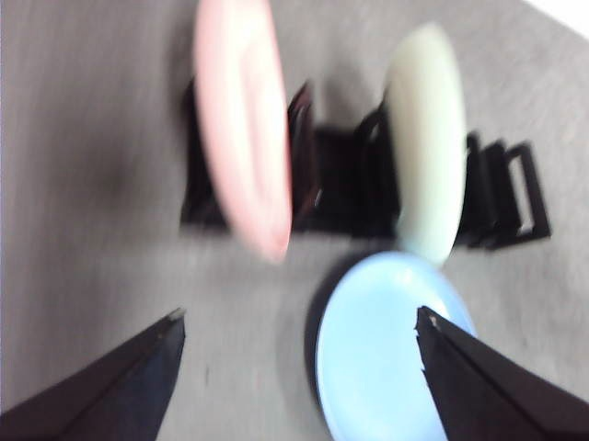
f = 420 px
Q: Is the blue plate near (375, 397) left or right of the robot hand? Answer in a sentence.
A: Compared with the jaws, the blue plate near (375, 397) is off to the right.
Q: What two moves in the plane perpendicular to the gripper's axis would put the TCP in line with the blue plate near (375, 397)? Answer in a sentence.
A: The gripper should go 6.6 cm to the right and 21.3 cm down.
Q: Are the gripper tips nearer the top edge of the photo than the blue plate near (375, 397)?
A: Yes.
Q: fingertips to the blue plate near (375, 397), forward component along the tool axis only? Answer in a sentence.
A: Depth-wise, along the approach, the blue plate near (375, 397) lies in front of the fingers by 19.6 cm.
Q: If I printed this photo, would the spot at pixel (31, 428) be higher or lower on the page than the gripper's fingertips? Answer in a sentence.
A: In the photo, the spot at pixel (31, 428) appears lower than the gripper's fingertips.
